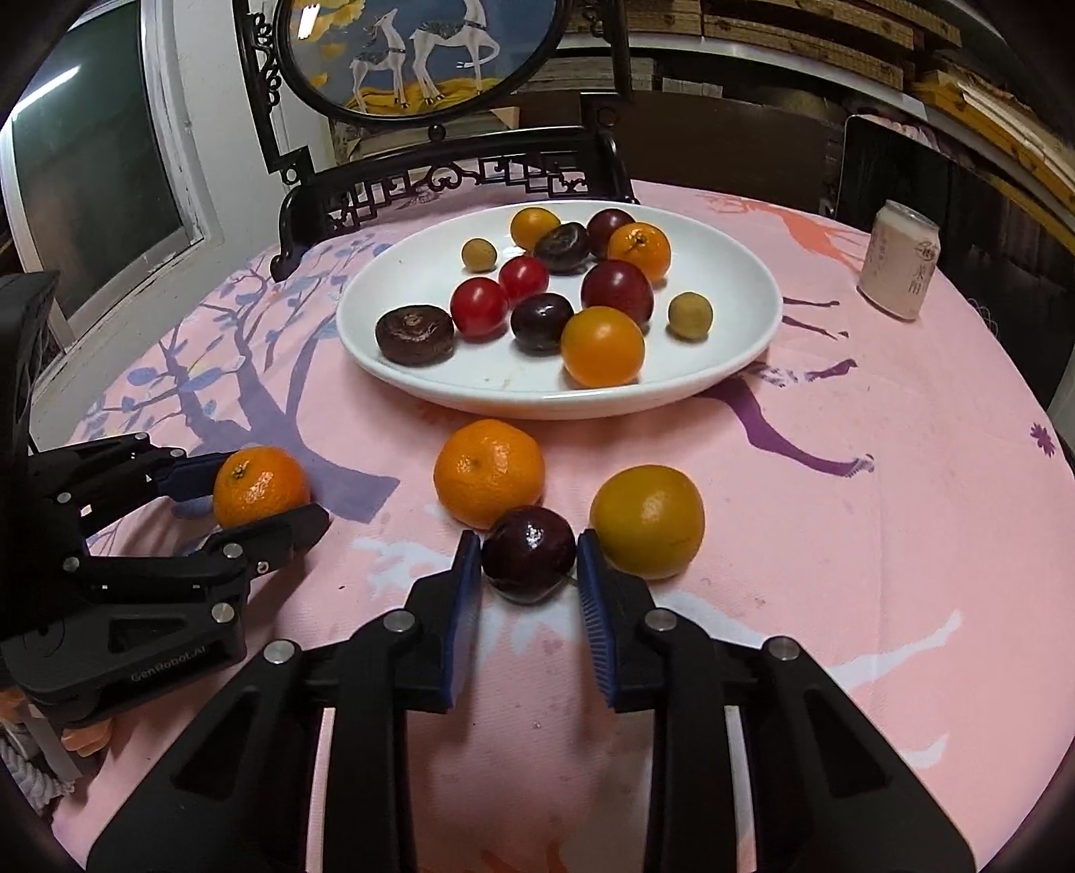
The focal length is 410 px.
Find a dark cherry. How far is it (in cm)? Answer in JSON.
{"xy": [539, 319], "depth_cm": 18.9}
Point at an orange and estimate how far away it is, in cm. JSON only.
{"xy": [490, 468], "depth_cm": 13.2}
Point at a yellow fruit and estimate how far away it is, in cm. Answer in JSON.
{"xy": [647, 516], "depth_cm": 11.6}
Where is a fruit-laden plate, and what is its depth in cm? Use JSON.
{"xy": [494, 377], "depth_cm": 19.3}
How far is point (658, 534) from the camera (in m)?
0.11
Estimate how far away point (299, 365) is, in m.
0.23
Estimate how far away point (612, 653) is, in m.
0.07
